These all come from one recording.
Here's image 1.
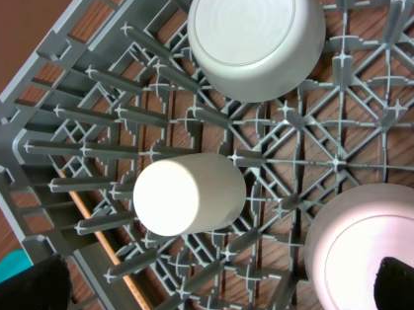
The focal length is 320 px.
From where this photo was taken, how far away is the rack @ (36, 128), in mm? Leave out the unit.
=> 394
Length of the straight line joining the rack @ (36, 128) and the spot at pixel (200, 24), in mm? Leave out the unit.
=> 253
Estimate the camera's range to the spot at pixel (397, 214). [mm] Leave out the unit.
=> 195
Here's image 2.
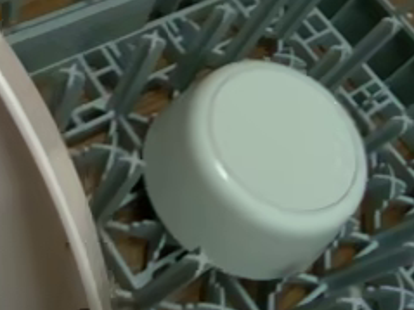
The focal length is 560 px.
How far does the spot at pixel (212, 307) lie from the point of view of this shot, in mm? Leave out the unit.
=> 308
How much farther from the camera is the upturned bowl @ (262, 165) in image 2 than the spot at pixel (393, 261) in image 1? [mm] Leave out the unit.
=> 186
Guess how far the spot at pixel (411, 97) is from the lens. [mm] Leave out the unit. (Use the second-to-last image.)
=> 270
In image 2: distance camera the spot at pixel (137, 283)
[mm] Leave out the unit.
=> 303
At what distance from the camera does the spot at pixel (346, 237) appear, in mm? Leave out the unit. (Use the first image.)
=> 206
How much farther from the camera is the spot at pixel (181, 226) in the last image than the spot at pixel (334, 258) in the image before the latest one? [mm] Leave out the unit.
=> 74
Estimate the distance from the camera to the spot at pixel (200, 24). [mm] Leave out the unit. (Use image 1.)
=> 255
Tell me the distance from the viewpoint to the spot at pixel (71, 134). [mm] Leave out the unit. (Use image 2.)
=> 324
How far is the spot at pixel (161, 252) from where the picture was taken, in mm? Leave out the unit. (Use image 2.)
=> 321
